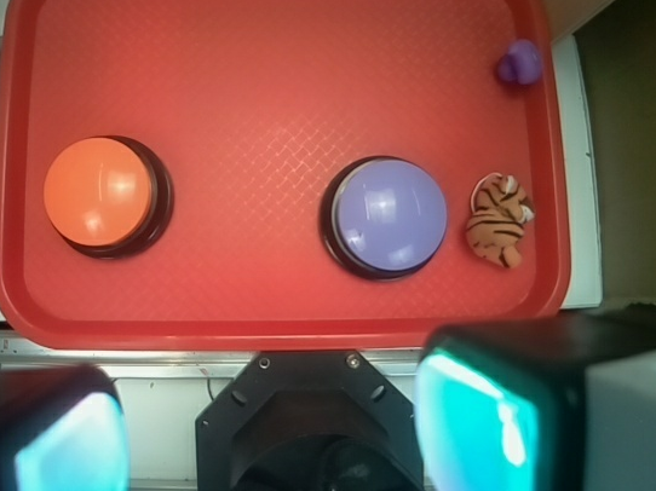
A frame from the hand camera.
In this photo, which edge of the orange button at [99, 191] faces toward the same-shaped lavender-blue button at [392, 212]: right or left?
Right

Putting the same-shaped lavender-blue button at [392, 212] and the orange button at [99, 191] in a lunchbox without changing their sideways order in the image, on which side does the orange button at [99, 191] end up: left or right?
Left

